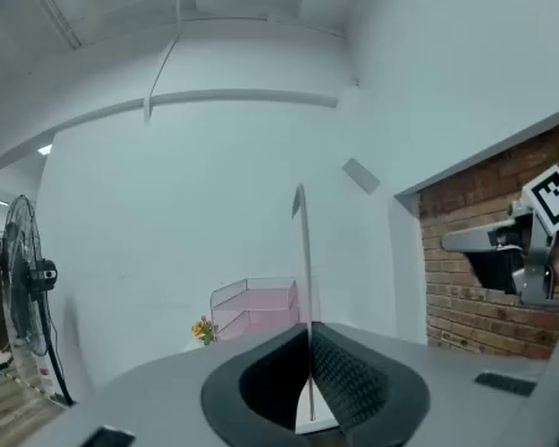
Quick one: the spot at (343, 292) nearer the lens than the spot at (290, 81)? (Y/N)
Y

is the spot at (150, 284) nearer to camera compared to the spot at (231, 135)
(Y/N)
Y

camera to the spot at (174, 137) distance pls
Answer in a sentence.
The z-distance from the camera to the spot at (174, 137) is 997 mm.

Please determine how far apart the spot at (352, 152) and the spot at (364, 170) are. Answer in a sentence.
The distance from the spot at (352, 152) to the spot at (364, 170) is 183 mm.

What is the depth value of the spot at (364, 170)? Answer in a sentence.
The spot at (364, 170) sits 908 mm from the camera.

Based on this photo, what's the distance between the spot at (290, 81) and the spot at (174, 137)? Answer in a sentence.
The spot at (290, 81) and the spot at (174, 137) sit about 782 mm from each other.

